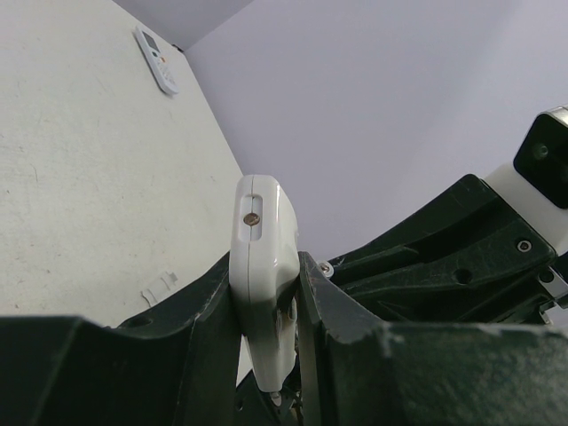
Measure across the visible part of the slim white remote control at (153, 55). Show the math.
Actual span ≈ 15.3 cm
Edges: (139, 26), (172, 94)
Apparent span = √((172 - 139)² + (94 - 26)²) = 76 px
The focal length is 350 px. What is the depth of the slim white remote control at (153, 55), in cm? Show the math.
Distance from the camera = focal length × actual span / apparent span = 350 × 15.3 / 76 = 70.5 cm
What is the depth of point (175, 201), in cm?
51.7
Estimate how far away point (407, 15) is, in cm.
78.1
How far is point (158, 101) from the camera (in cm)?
62.9
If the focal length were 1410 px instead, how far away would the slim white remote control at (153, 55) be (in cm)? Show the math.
Distance from the camera = focal length × actual span / apparent span = 1410 × 15.3 / 76 = 283.9 cm
